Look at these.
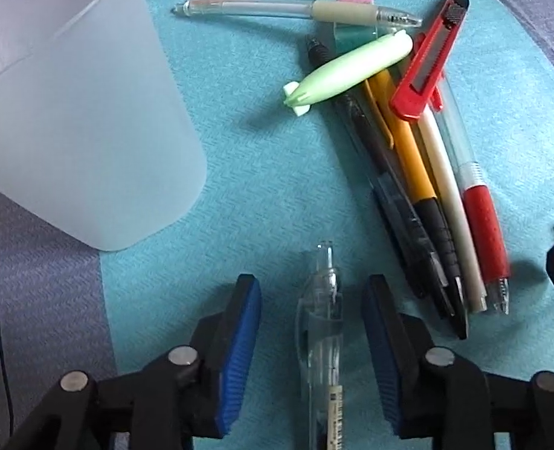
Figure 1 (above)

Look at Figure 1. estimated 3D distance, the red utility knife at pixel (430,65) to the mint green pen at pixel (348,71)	4 centimetres
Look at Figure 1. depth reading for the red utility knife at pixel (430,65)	14 centimetres
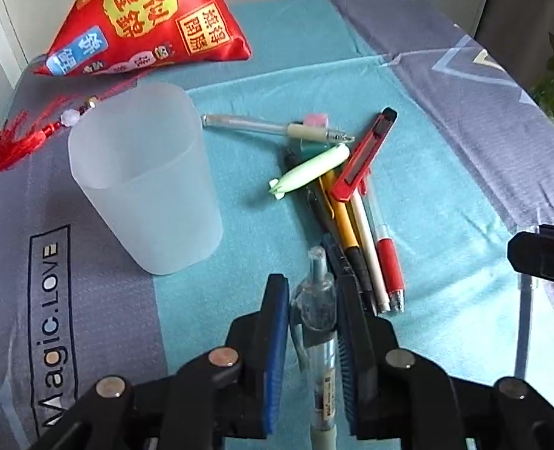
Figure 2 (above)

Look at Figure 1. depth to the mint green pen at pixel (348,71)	14 centimetres
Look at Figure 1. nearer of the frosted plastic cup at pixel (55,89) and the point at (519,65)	The frosted plastic cup at pixel (55,89)
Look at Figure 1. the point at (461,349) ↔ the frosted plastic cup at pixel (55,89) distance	14 centimetres
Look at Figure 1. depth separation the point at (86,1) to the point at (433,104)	6 centimetres
